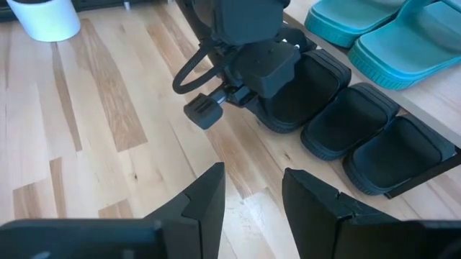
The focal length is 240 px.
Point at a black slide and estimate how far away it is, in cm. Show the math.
Location: (356, 116)
Edge pixels: (330, 103), (365, 140)
Size in the image = sqrt((365 - 330)**2 + (140 - 103)**2) = 51 px
True size ~ 8.4 cm
Depth = focal length * true size / size in the image = 240 * 8.4 / 51 = 39.5 cm
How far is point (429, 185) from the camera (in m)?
0.377
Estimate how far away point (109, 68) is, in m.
0.447
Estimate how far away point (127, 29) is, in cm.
52.1
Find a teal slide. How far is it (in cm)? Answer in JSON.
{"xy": [400, 53], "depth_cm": 27.1}
